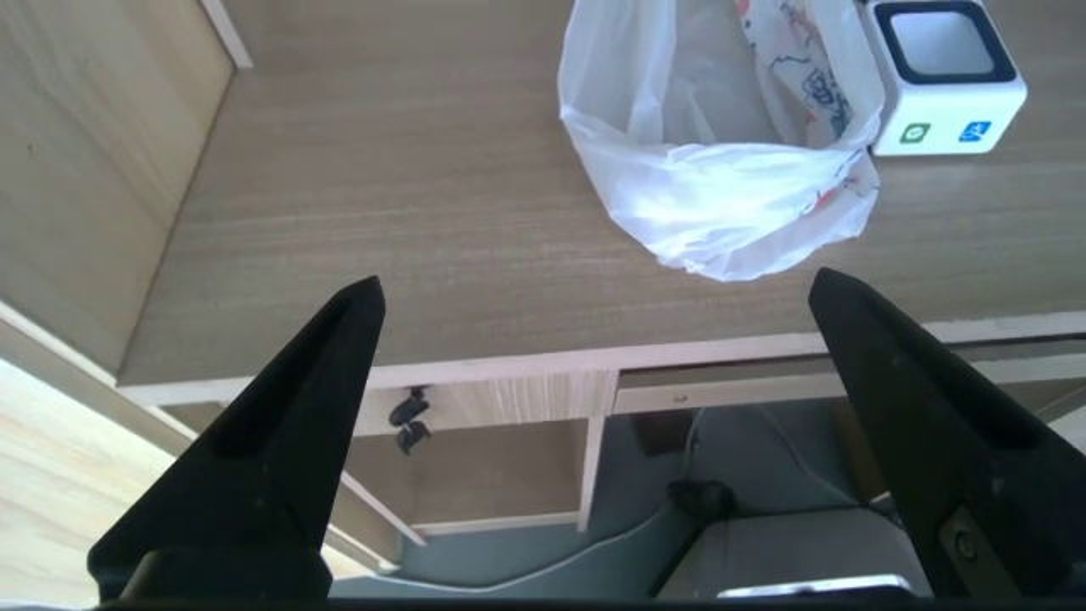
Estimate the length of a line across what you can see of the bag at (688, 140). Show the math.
Actual size ≈ 18.6 cm
Endpoints: (572, 140), (873, 140)
Size in the image = 873 - 572 = 301 px
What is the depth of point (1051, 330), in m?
0.374
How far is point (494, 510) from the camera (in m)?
0.875
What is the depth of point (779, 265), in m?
0.351
